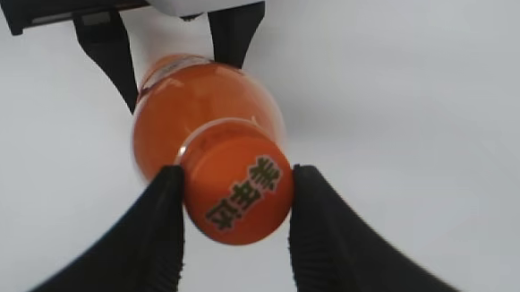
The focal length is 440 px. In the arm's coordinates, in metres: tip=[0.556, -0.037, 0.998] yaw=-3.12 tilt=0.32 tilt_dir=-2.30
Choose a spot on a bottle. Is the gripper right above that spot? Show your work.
Bottle: pixel (207, 119)
Where the gripper would land: (239, 202)
Offset right in the image ~ -0.004 m
Offset up in the image ~ 0.017 m
Image right, in the arm's axes = (cos(yaw), sin(yaw)) = (cos(-3.12), sin(-3.12)) = (-1.000, -0.022)
Image up, in the arm's axes = (-sin(yaw), cos(yaw)) = (0.022, -1.000)
Move = offset right * image right + offset up * image up = -0.004 * (-1.000, -0.022) + 0.017 * (0.022, -1.000) = (0.004, -0.017) m
Goal = tip + move = (0.556, -0.037) + (0.004, -0.017) = (0.560, -0.054) m
Distance to move = sqrt(0.004**2 + (-0.017)**2) = 0.017 m
Lined up (within 0.02 m)? 0.017 < 0.02, so yes
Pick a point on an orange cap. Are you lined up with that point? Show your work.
Orange cap: pixel (238, 189)
Where the gripper would land: (239, 202)
Offset right in the image ~ -0.002 m
Offset up in the image ~ 0.005 m
Image right, in the arm's axes = (cos(yaw), sin(yaw)) = (cos(-3.12), sin(-3.12)) = (-1.000, -0.022)
Image up, in the arm's axes = (-sin(yaw), cos(yaw)) = (0.022, -1.000)
Move = offset right * image right + offset up * image up = -0.002 * (-1.000, -0.022) + 0.005 * (0.022, -1.000) = (0.002, -0.005) m
Goal = tip + move = (0.556, -0.037) + (0.002, -0.005) = (0.558, -0.042) m
Distance to move = sqrt(0.002**2 + (-0.005)**2) = 0.005 m
Lined up (within 0.02 m)? 0.005 < 0.02, so yes
